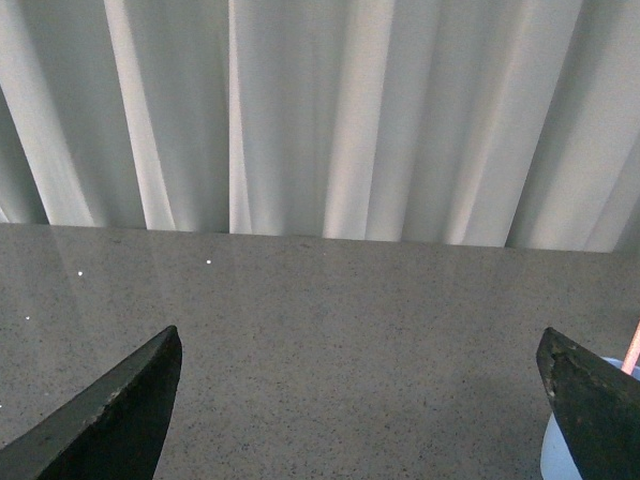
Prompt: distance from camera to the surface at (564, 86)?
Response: About 55.5 cm

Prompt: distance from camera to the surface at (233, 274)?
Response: About 58.8 cm

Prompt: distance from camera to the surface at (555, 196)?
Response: About 62.8 cm

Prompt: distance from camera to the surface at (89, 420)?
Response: About 6.7 cm

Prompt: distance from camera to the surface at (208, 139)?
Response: About 63.6 cm

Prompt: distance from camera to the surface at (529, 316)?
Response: About 52.8 cm

